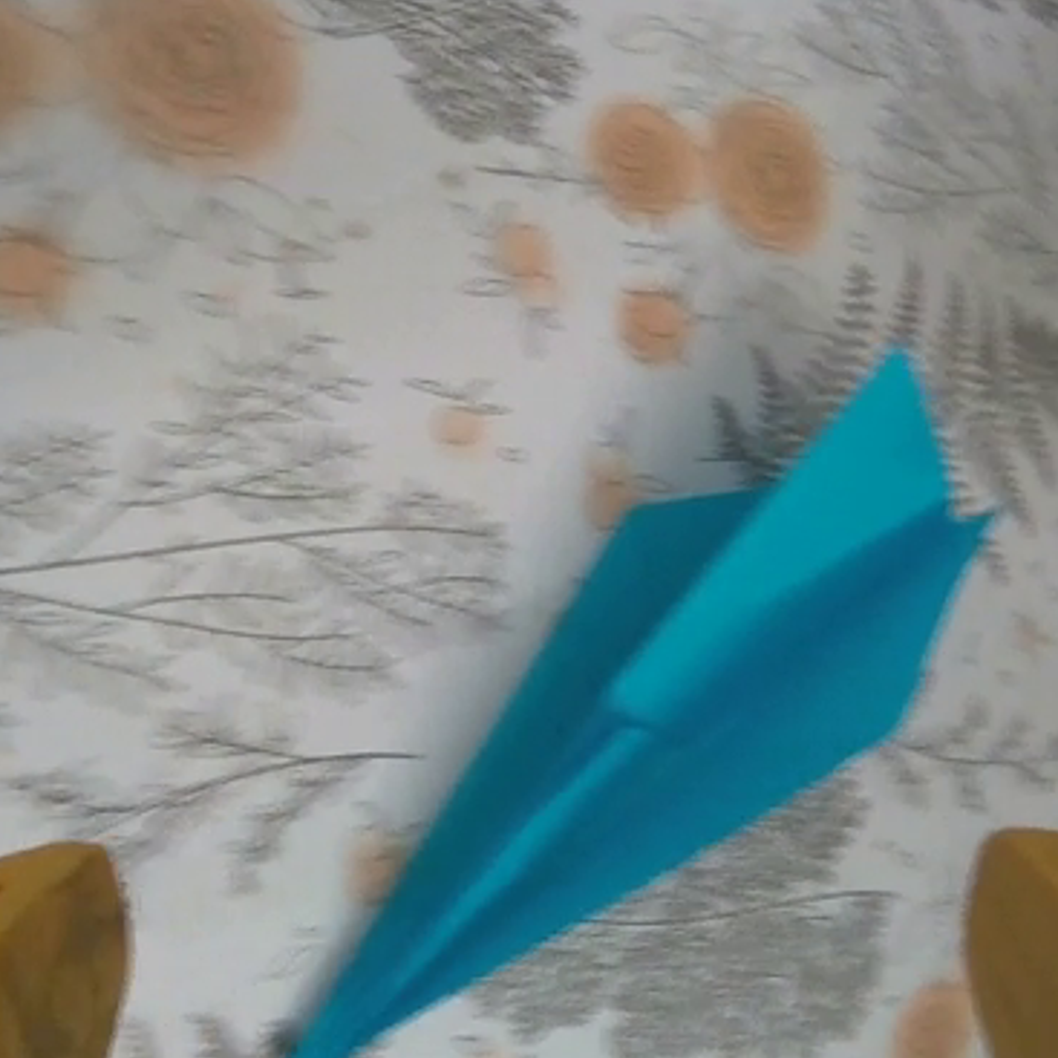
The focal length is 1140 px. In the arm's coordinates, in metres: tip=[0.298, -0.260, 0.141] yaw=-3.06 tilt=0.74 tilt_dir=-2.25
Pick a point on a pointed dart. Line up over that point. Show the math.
Pointed dart: at (684, 676)
Going straight down, the gripper lands at: (155, 711)
Offset right in the image: about 0.100 m
Offset up in the image: about 0.002 m
Image right, in the arm's axes = (cos(yaw), sin(yaw)) = (cos(-3.06), sin(-3.06)) = (-0.997, -0.082)
Image up, in the arm's axes = (-sin(yaw), cos(yaw)) = (0.082, -0.997)
Move = offset right * image right + offset up * image up = 0.100 * (-0.997, -0.082) + 0.002 * (0.082, -0.997) = (-0.100, -0.010) m
Goal = tip + move = (0.298, -0.260) + (-0.100, -0.010) = (0.198, -0.270) m
Distance to move = sqrt((-0.100)^2 + (-0.010)^2) = 0.100 m
Lined up before the move (within 0.02 m)? 0.100 >= 0.02, so no
